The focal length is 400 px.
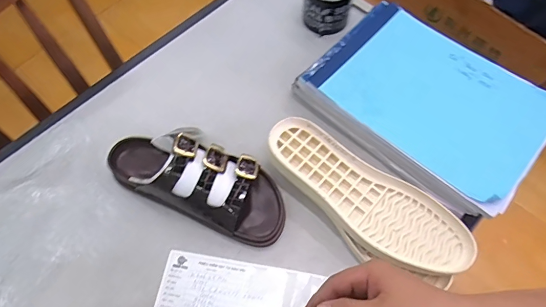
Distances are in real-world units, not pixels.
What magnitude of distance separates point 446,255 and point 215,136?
0.35m

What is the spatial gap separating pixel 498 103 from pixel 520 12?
116.1cm

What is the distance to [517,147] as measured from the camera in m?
0.52

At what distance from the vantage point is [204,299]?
48.3 centimetres

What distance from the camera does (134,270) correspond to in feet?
1.63

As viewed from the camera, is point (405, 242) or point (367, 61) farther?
point (367, 61)

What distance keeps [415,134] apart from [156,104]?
15.23 inches

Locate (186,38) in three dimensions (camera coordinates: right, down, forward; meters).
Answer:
(-0.145, -0.193, 0.664)

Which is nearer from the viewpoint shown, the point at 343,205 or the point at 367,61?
the point at 343,205

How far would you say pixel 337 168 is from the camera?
0.52 m

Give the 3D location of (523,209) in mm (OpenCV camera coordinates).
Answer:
(800, 178, 1266)

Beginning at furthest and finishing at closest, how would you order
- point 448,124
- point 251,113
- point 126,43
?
point 126,43, point 251,113, point 448,124

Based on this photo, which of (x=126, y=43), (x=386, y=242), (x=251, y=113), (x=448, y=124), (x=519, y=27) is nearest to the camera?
(x=386, y=242)

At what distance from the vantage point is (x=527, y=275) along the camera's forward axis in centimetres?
118.4

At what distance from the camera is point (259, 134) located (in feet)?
1.95

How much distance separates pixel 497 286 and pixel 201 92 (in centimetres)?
106.8

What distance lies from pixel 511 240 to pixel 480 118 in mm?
867

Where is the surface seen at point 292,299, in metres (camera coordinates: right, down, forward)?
(0.023, 0.176, 0.478)

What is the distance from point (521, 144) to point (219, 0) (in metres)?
0.52

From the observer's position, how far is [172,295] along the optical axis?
48.4 centimetres

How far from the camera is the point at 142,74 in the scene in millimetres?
631
